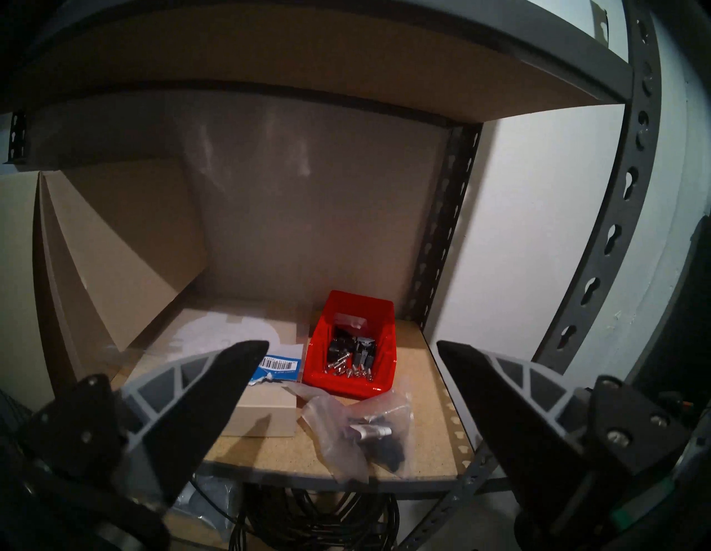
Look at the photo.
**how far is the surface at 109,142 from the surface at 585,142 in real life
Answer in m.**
about 0.866 meters

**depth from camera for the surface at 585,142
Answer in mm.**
about 423 millimeters

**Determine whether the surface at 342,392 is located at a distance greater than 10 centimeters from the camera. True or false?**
true

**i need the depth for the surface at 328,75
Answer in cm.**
about 27.9 centimeters

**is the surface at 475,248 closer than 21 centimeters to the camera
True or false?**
false

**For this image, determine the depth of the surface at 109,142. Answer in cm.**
about 38.6 centimeters

